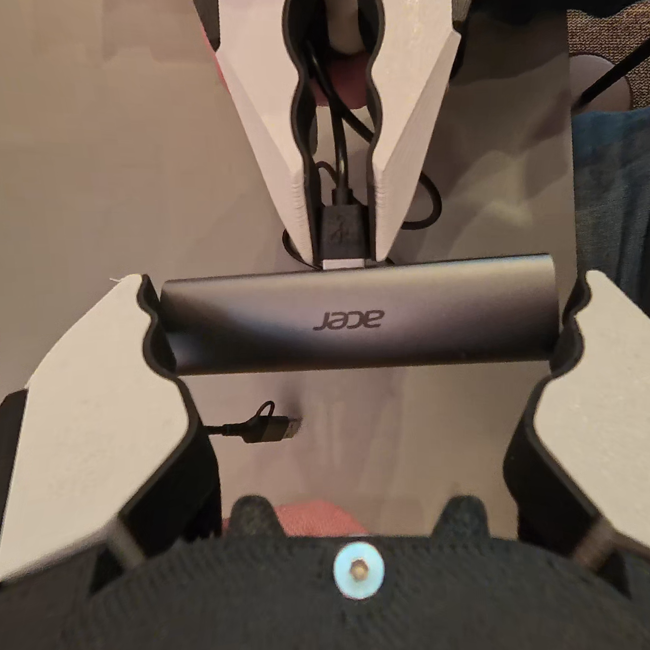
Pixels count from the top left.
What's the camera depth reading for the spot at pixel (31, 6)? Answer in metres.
Close to 0.29 m.

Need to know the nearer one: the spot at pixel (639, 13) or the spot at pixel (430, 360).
The spot at pixel (430, 360) is the nearer one.

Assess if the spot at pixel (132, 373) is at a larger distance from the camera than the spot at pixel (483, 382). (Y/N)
N

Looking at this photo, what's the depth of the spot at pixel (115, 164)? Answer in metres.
I'd estimate 0.29 m.

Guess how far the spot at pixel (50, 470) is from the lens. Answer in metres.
0.07 m, roughly.

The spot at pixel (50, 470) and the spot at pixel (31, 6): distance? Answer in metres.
Roughly 0.37 m.

